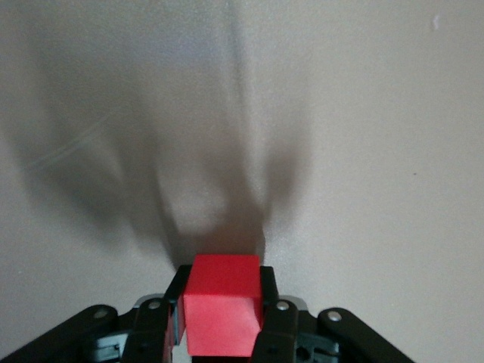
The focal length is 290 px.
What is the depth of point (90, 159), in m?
0.139
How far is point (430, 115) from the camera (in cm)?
14.3
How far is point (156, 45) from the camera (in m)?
0.123
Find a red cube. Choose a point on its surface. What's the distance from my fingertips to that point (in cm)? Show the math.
Where the fingertips would meet: at (225, 295), depth ≈ 16.4 cm
Red cube: at (222, 295), depth ≈ 12.3 cm
Forward = object depth − fingertip depth = 12.3 − 16.4 = -4.1 cm
Right of the fingertips ≈ 0.1 cm
Down from the fingertips ≈ -1.6 cm
Total distance = √(forward² + right² + down²) = √((-4.1)² + 0.1² + (-1.6)²) = 4.4 cm
